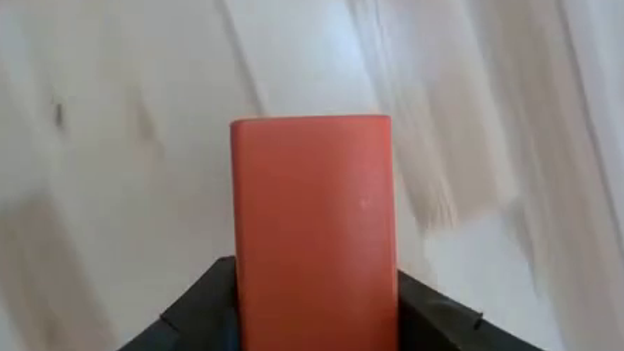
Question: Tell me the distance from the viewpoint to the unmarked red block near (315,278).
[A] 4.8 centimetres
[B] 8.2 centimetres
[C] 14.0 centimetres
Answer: [B] 8.2 centimetres

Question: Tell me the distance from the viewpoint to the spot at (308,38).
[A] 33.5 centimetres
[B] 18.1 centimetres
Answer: [B] 18.1 centimetres

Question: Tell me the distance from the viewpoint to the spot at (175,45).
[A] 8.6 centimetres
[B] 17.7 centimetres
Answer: [B] 17.7 centimetres

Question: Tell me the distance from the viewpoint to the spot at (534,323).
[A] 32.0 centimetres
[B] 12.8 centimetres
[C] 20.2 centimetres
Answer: [C] 20.2 centimetres

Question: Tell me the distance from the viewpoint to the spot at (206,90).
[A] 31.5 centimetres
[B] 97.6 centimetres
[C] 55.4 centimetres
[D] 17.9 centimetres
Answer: [D] 17.9 centimetres

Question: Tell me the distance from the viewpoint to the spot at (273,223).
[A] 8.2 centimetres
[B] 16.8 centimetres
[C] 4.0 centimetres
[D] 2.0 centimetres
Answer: [A] 8.2 centimetres

